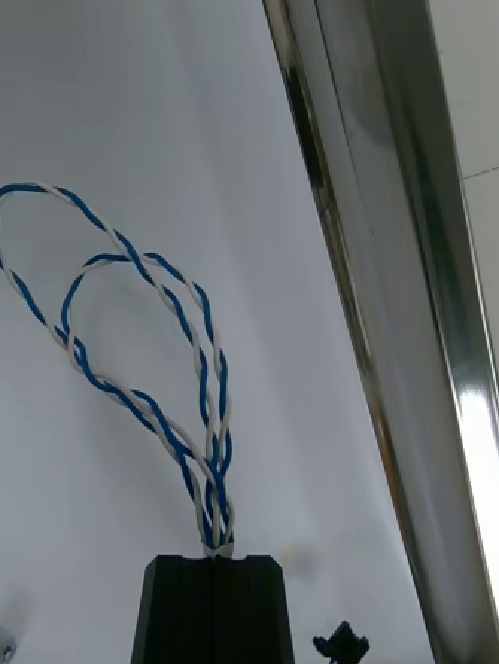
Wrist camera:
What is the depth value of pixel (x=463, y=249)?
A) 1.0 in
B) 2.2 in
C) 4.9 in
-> C) 4.9 in
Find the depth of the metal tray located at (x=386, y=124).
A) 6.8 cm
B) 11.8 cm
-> B) 11.8 cm
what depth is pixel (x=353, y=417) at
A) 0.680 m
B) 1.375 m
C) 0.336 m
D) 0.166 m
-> D) 0.166 m
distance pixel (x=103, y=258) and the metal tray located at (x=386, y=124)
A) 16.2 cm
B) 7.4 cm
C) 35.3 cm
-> B) 7.4 cm
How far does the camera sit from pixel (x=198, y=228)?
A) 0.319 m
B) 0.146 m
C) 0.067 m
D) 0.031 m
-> B) 0.146 m
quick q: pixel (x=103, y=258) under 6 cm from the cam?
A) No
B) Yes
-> A) No
